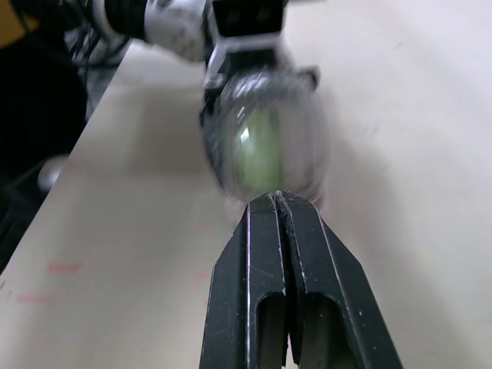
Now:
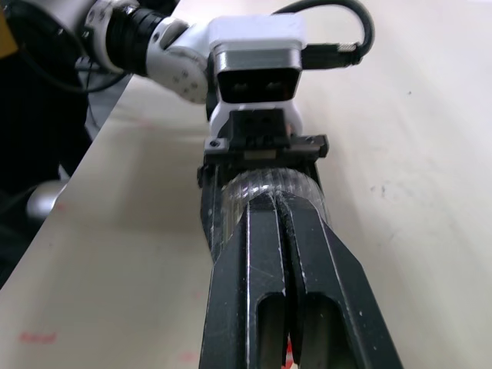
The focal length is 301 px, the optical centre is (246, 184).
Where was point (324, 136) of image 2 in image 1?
[316, 66]
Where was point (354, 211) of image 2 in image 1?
[349, 148]
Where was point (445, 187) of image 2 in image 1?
[434, 124]
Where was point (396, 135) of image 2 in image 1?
[386, 83]
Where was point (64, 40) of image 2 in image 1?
[62, 7]
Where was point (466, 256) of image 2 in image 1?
[455, 180]
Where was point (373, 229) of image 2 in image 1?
[367, 162]
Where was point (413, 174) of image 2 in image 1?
[404, 115]
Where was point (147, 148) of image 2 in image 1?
[150, 108]
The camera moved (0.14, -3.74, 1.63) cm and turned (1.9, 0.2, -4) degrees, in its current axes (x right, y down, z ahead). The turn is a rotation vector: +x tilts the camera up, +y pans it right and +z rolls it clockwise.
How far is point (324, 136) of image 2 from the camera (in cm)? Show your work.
In image 1: (316, 66)
Lens distortion: small
With the camera's turn undone = (316, 66) rotated by (-1.9, -0.2, 4) degrees = (322, 82)
Disparity in y = 82 - 136 = -54 px
Pixels from centre = 82 - 184 = -102 px
Depth = (focal length * move down - pixels from centre * move ahead) / disparity = (301 * (-3.74) - (-102) * 1.63) / (-54) = (-1125.74 - (-166.26)) / (-54) = -959.48 / (-54) = 17.8 cm
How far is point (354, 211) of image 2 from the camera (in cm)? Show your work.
In image 1: (349, 148)
Lens distortion: small
With the camera's turn undone = (349, 148) rotated by (-1.9, -0.2, 4) degrees = (349, 165)
Disparity in y = 165 - 211 = -46 px
Pixels from centre = 165 - 184 = -19 px
Depth = (focal length * move down - pixels from centre * move ahead) / disparity = (301 * (-3.74) - (-19) * 1.63) / (-46) = (-1125.74 - (-30.97)) / (-46) = -1094.77 / (-46) = 23.8 cm
